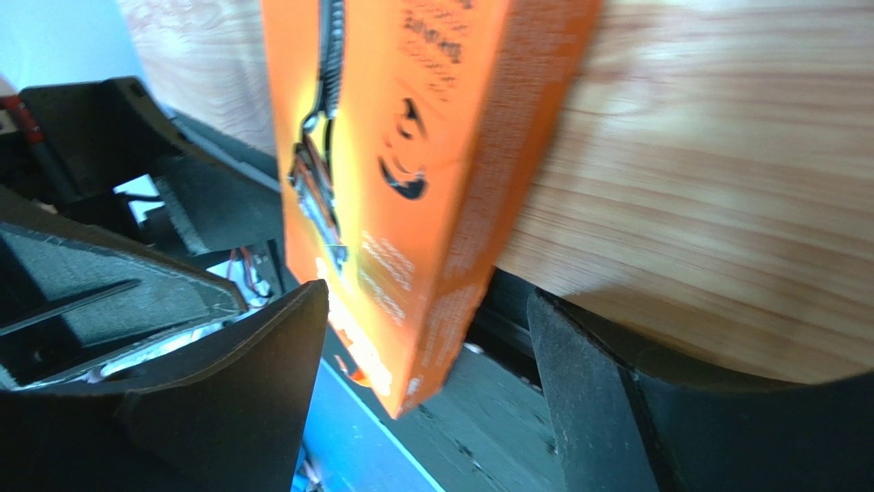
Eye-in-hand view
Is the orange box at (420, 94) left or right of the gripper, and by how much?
0.2 cm left, roughly.
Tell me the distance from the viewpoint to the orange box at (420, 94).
Somewhere near 9.6 cm.
